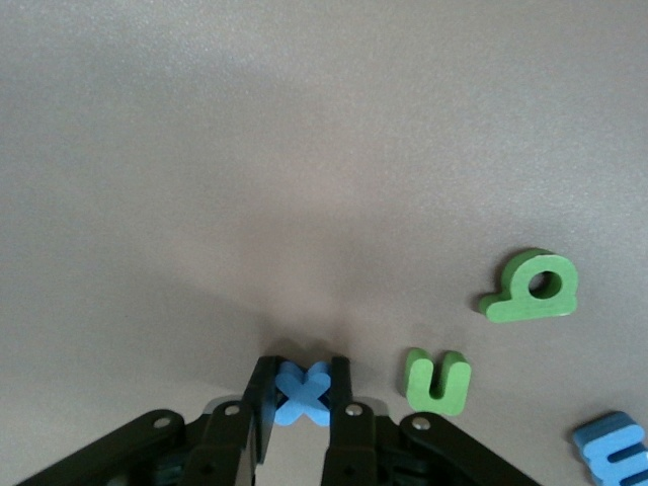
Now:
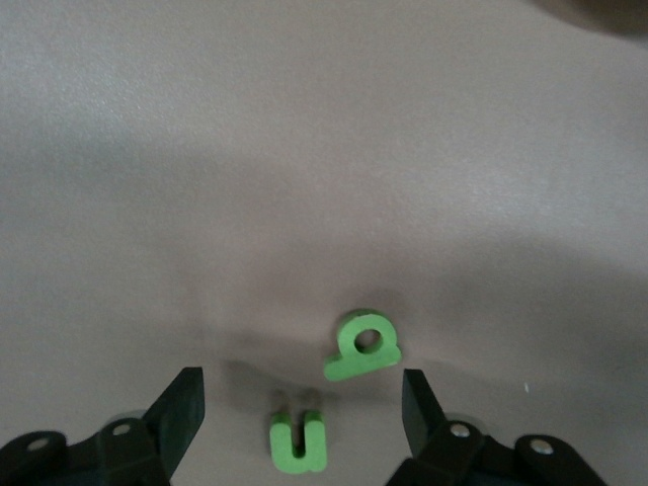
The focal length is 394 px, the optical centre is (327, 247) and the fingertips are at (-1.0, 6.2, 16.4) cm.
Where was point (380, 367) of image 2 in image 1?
[549, 315]
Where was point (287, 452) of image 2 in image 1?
[425, 391]
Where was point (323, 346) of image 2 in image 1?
[485, 283]
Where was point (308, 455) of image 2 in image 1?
[446, 396]
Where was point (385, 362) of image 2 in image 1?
[556, 311]
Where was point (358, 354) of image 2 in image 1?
[530, 297]
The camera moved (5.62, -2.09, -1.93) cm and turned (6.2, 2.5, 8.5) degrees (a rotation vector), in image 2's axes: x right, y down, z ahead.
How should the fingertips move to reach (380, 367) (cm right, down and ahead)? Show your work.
Same point in image 1: (549, 315)
Lens distortion: small
Without the rotation = (549, 315) rotated by (-6.2, -2.5, -8.5) degrees = (542, 325)
Disparity in x = 542 - 380 = 162 px
Pixels from centre = 542 - 327 = 215 px
Depth = (focal length × move right - pixels from centre × move ahead) / disparity = (394 × 5.62 - 215 × (-1.93)) / 162 = (2214.28 - (-414.95)) / 162 = 2629.23 / 162 = 16.2 cm
Right of the camera = (x - centre x) × depth / focal length = (380 - 327) × 16.2 / 394 = 2.2 cm
Down from the camera = (y - centre y) × depth / focal length = (367 - 247) × 16.2 / 394 = 4.9 cm
Offset = (right, down, depth) - fingertips = (2.2, 4.9, 16.2) - (-1.0, 6.2, 16.4) = (3.2, -1.3, -0.2) cm
Between the fingers? maybe
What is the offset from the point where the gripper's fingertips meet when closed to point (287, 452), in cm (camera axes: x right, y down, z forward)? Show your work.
Same point in image 1: (425, 391)
Lens distortion: small
Without the rotation = (425, 391) rotated by (-6.2, -2.5, -8.5) degrees = (435, 424)
Disparity in x = 435 - 287 = 148 px
Pixels from centre = 435 - 327 = 108 px
Depth = (focal length × move right - pixels from centre × move ahead) / disparity = (394 × 5.62 - 108 × (-1.93)) / 148 = (2214.28 - (-208.44)) / 148 = 2422.72 / 148 = 16.4 cm
Right of the camera = (x - centre x) × depth / focal length = (287 - 327) × 16.4 / 394 = -1.7 cm
Down from the camera = (y - centre y) × depth / focal length = (452 - 247) × 16.4 / 394 = 8.5 cm
Offset = (right, down, depth) - fingertips = (-1.7, 8.5, 16.4) - (-1.0, 6.2, 16.4) = (-0.7, 2.3, 0.0) cm
Between the fingers? no
